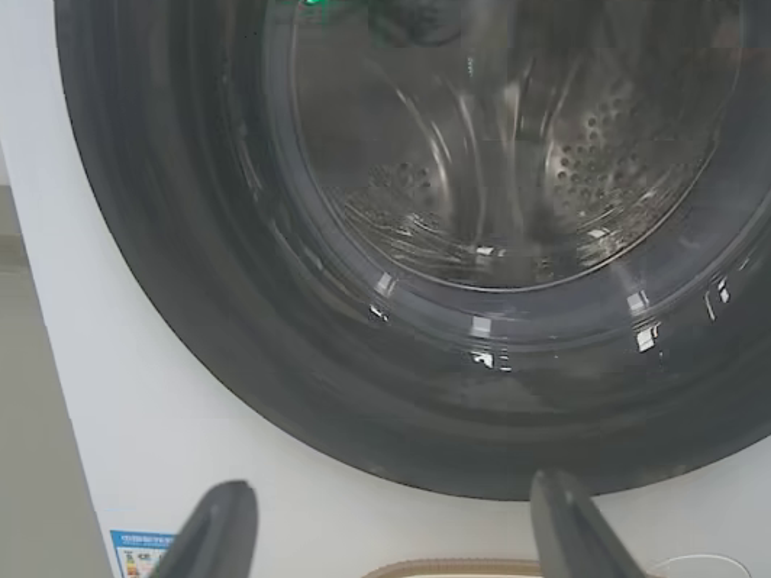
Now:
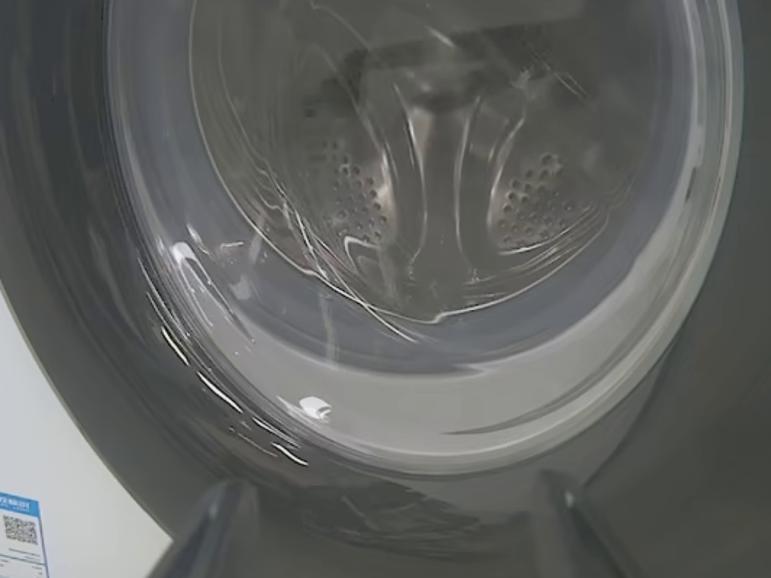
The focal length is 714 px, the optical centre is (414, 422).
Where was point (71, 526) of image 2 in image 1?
hidden
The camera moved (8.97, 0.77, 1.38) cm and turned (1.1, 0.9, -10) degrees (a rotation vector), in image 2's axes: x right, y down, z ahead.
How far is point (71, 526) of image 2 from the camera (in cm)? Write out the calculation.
Match in image 1: hidden, so can't triangulate
Depth by eye ≈ 55.4 cm
